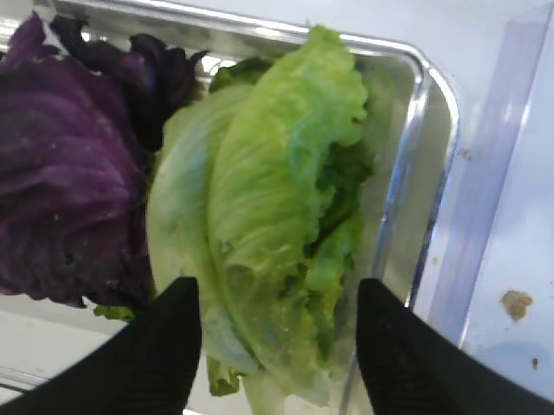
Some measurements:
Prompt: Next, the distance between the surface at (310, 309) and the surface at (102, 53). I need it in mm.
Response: Around 115mm.

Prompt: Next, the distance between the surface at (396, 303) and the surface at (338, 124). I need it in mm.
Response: Around 49mm.

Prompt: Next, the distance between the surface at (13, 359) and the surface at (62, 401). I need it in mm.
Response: Around 177mm.

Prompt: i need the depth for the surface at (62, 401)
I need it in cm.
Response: Around 6.4cm.

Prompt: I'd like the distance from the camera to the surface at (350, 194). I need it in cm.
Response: Around 15.6cm.

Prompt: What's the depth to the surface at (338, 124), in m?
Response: Around 0.116m.

